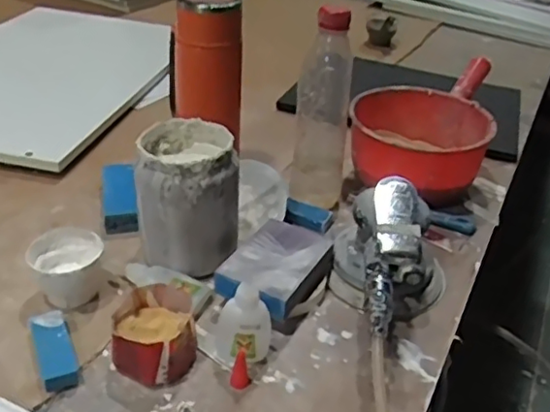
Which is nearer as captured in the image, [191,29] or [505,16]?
[191,29]

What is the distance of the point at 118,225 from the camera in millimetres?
615

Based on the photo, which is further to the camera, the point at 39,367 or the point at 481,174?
the point at 481,174

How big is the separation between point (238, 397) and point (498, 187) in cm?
45.7

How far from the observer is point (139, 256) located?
582mm

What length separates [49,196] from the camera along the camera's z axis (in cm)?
66.3

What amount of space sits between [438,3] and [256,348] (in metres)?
1.199

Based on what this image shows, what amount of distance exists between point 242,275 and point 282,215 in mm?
125

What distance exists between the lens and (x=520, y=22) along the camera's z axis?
4.365 feet

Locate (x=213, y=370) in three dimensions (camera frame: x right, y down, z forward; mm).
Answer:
(-48, 130, 486)

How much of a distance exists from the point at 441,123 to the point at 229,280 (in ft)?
1.327

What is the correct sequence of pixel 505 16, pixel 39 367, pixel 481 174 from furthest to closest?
pixel 505 16 > pixel 481 174 > pixel 39 367

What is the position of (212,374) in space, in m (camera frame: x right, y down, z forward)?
(-0.049, 0.132, 0.483)

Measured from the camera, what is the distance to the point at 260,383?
479 millimetres

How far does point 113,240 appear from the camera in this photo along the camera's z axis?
61.0cm

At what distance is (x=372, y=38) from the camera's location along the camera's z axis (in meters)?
1.220

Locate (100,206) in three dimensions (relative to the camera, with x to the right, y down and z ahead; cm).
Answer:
(-18.4, 0.1, 64.7)

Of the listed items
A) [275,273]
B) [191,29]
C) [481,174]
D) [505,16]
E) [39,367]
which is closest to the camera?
[39,367]

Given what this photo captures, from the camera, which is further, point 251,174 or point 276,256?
point 251,174

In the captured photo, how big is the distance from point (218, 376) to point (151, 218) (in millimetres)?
151

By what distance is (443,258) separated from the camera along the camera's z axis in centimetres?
64.0

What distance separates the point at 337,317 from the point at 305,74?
0.254m

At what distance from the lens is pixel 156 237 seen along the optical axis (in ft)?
1.814
